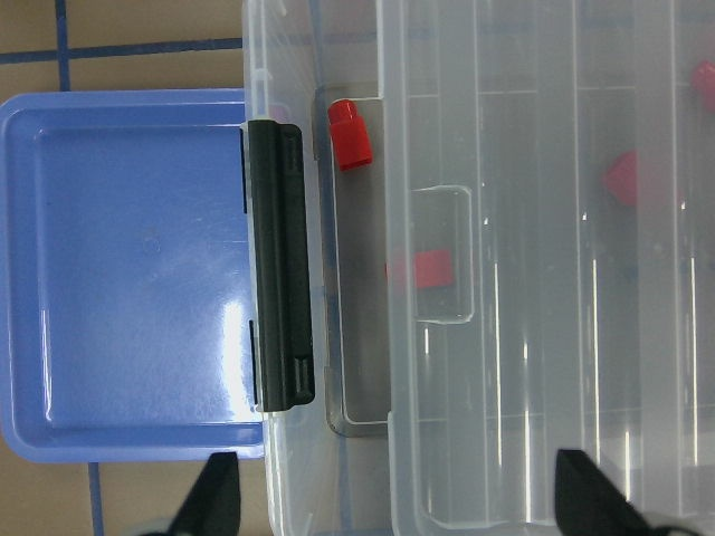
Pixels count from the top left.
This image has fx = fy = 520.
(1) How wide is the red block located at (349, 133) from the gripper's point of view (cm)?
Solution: 3.1 centimetres
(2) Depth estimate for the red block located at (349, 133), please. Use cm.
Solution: 45.1 centimetres
